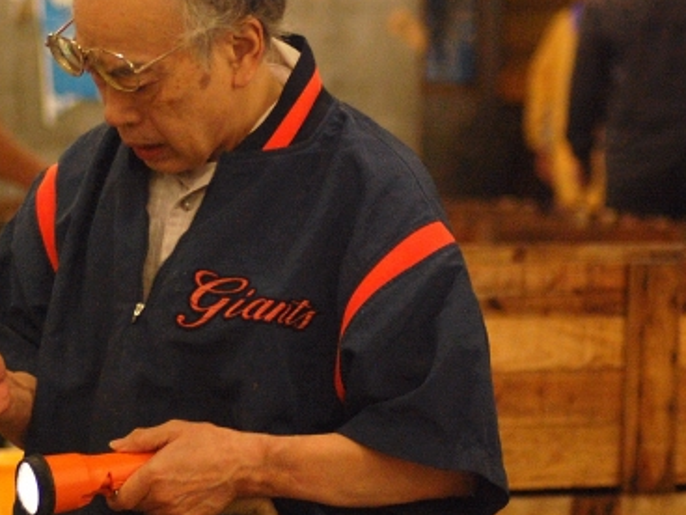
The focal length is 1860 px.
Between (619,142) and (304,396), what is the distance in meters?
5.61

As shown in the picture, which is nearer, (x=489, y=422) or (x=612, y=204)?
(x=489, y=422)

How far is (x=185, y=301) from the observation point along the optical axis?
95.3 inches

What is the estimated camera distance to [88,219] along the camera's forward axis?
2.59 m

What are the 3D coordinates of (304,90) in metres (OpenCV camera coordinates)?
(-0.05, -0.23, 2.54)

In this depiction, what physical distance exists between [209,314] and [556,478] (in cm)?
185

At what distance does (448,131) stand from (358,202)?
900 centimetres

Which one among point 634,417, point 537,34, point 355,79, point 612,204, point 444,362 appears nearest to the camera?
point 444,362

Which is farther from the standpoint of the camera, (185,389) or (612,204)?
(612,204)

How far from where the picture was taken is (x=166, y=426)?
2346 millimetres

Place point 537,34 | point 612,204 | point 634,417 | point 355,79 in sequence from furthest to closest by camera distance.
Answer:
point 537,34 > point 355,79 > point 612,204 > point 634,417

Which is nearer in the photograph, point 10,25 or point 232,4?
point 232,4

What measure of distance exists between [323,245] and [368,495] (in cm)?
33

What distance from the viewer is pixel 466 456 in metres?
2.37

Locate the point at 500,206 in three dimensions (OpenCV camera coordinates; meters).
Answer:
(0.56, -0.18, 6.75)

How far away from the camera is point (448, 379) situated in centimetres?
235

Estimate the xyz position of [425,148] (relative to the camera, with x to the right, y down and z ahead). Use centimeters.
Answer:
(50, -66, 1138)

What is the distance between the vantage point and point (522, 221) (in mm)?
6076

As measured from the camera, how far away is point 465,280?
7.97 ft

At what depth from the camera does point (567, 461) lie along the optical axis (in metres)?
4.11

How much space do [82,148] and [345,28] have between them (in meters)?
6.91

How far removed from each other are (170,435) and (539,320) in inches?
72.0

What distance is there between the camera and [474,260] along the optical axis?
4031mm
